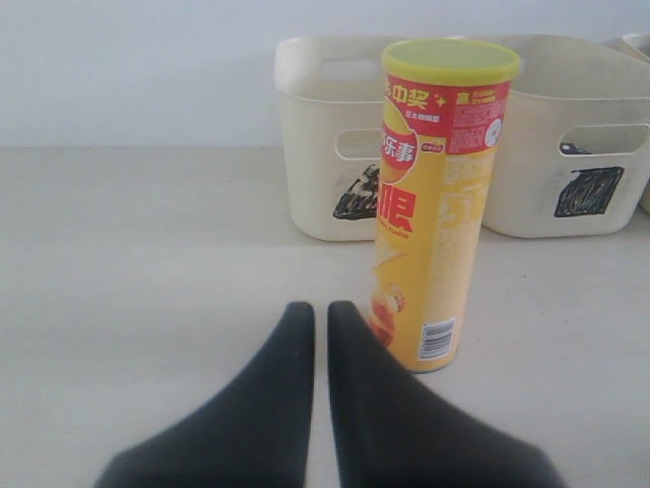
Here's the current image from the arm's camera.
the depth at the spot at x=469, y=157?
255 mm
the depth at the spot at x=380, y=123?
405 mm
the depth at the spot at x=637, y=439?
303 mm
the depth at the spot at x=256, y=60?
622 mm
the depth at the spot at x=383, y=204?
295 mm
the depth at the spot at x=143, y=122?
661 mm
